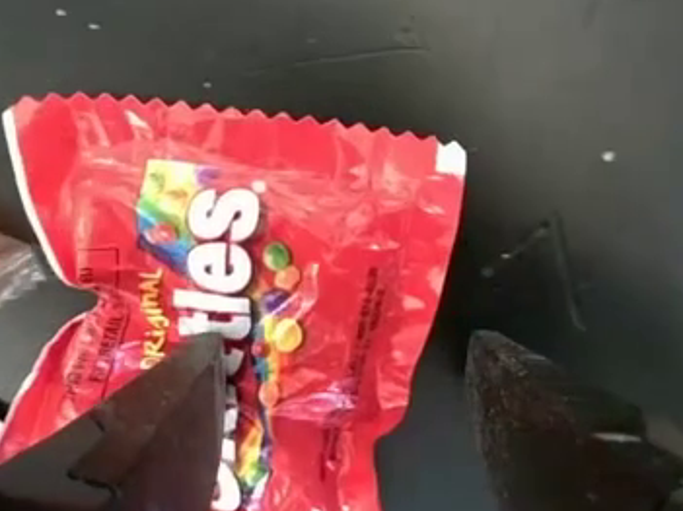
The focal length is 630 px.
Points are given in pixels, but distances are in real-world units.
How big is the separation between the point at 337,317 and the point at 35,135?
54 millimetres

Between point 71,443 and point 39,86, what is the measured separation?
0.065m

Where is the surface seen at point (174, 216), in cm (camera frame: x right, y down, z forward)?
(-2.6, -0.6, 9.5)

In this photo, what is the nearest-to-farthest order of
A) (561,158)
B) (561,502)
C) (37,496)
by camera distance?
1. (37,496)
2. (561,502)
3. (561,158)

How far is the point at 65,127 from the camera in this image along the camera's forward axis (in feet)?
0.306

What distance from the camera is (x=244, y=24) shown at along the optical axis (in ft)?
0.324

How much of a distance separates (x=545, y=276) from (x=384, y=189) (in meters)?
0.033

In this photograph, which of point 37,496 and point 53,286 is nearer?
point 37,496

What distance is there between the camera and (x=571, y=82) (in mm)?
101

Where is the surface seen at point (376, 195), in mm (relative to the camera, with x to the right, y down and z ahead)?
(5, -9, 95)

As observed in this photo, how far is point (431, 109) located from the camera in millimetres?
102

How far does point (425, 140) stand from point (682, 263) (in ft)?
0.160

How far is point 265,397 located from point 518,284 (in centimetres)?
4.6

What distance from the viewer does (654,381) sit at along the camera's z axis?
113mm

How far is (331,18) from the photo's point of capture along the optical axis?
9.9cm

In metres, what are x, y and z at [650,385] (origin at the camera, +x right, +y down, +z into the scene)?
(0.053, 0.022, 0.113)

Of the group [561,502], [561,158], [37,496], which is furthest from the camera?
[561,158]

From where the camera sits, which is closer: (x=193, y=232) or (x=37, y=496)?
(x=37, y=496)

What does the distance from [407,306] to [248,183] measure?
3.1cm

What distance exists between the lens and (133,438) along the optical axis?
2.57 inches

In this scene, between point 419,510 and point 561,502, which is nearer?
point 561,502

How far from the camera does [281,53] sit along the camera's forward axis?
0.328 feet

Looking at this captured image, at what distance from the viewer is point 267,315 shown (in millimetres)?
98
